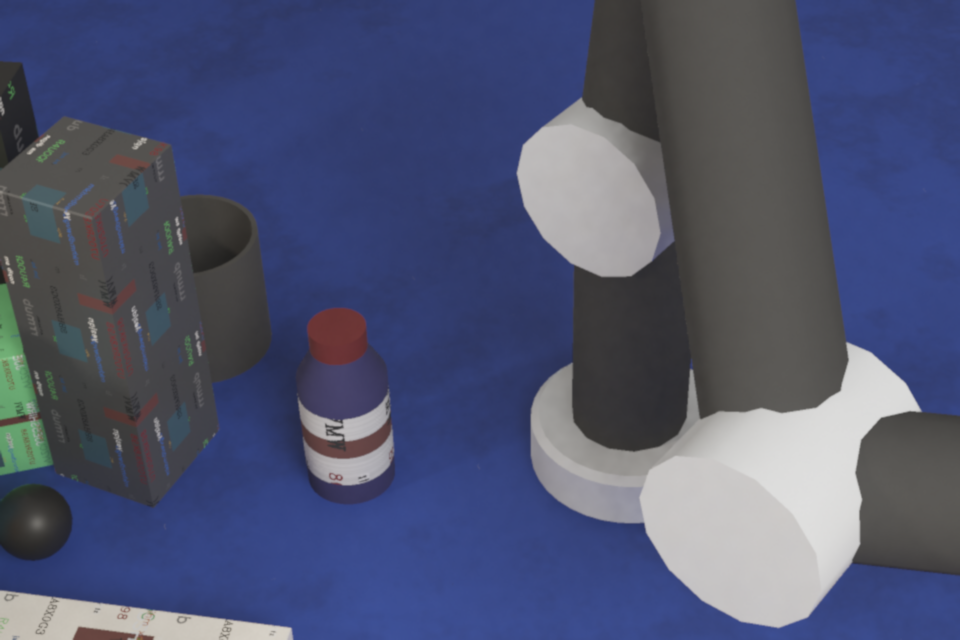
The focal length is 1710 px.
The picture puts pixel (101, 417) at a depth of 88.9 centimetres.
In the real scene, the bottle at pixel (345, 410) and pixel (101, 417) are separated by 12.9 centimetres, point to point.
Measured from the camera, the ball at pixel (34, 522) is 86.9 centimetres away.
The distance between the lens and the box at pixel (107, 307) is 83.0 centimetres.
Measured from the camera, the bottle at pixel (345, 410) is 87.5 centimetres away.
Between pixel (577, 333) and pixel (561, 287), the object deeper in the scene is pixel (561, 287).
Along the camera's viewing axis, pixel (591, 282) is 83.5 centimetres out.
